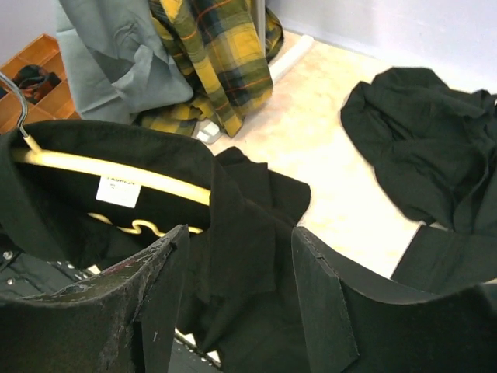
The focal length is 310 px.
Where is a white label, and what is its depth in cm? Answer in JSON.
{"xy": [114, 190], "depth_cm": 22.8}
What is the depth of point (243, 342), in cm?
43.1
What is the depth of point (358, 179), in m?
0.57
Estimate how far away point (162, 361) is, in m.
0.10
